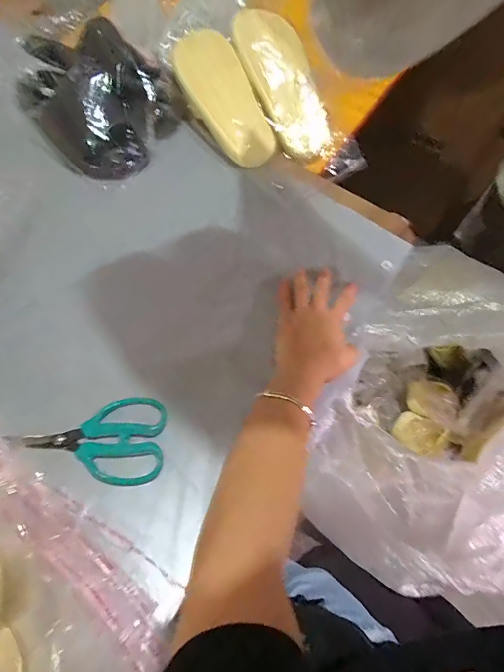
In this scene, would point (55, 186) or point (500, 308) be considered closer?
point (55, 186)

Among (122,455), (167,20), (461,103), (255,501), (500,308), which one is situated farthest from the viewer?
(461,103)

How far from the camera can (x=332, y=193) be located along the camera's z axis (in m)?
0.55

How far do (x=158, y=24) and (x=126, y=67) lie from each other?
0.20 meters

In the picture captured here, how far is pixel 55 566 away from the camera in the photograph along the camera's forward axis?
31.3 centimetres

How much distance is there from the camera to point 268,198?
53.4 cm

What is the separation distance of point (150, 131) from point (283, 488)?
1.794ft

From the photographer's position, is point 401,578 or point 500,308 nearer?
point 401,578

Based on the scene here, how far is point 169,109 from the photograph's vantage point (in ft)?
1.83

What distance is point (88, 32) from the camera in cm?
51.8

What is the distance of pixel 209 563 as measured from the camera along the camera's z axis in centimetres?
22.2

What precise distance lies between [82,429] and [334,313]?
0.30 m

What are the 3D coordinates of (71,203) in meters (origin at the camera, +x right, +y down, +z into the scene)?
(-0.271, -0.199, 0.560)

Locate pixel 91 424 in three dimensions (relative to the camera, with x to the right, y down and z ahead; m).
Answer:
(-0.162, 0.089, 0.376)

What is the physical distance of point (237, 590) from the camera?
214 millimetres

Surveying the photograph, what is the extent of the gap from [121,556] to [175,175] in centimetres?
52.6

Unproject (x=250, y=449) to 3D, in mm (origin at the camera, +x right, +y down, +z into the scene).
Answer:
(-1, 84, 278)

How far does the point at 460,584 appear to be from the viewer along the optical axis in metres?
0.49

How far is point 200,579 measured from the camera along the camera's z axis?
0.701 feet

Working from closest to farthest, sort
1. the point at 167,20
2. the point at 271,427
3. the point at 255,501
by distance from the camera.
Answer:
the point at 255,501 → the point at 271,427 → the point at 167,20

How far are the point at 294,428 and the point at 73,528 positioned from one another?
217mm

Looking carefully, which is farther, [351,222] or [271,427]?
[351,222]

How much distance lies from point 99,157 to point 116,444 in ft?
1.31
